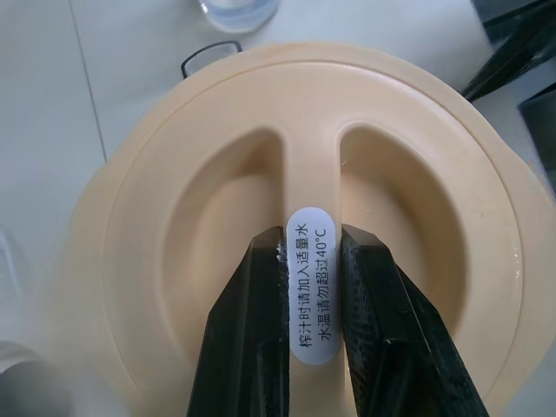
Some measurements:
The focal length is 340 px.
**Q: distance between point [172, 234] and the lid at [175, 252]?**
around 0.6cm

